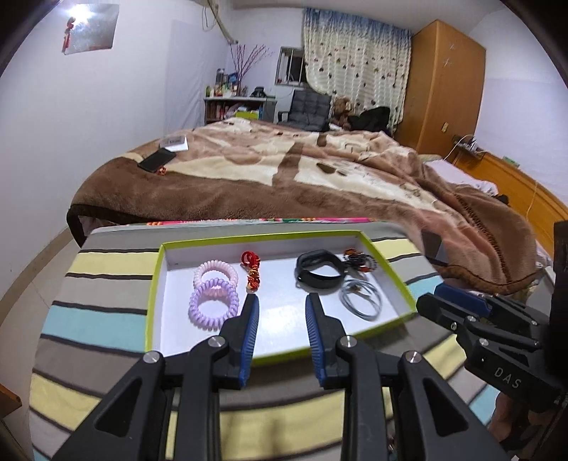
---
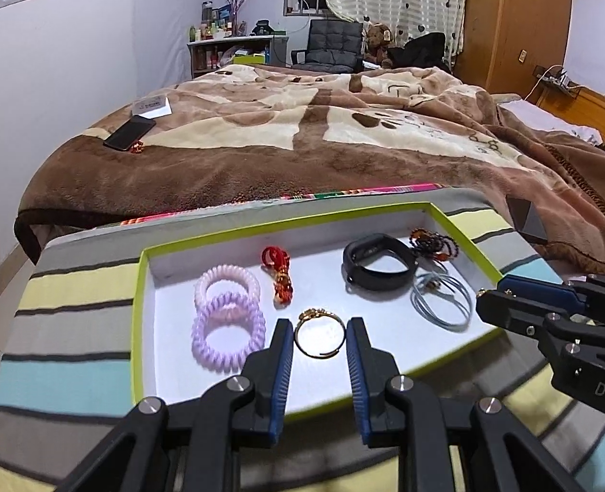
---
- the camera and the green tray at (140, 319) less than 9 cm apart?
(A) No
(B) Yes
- A
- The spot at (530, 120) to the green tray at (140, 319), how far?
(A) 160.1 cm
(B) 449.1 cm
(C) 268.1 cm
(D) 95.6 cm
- A
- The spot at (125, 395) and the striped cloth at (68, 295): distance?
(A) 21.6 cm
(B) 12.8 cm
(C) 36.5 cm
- B
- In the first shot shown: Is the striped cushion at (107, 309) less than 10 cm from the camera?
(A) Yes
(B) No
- B
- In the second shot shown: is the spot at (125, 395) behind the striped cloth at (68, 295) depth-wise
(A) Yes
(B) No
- B
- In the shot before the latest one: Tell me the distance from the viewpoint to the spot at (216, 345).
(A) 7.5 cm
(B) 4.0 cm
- A
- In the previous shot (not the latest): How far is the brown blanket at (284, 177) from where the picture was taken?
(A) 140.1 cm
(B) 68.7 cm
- B
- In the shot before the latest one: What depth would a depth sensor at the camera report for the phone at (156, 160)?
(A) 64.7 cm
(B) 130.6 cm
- A
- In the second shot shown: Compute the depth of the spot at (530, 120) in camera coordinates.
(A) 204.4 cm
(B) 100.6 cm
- B
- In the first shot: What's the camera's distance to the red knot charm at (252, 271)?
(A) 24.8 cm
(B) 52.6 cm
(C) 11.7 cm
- A
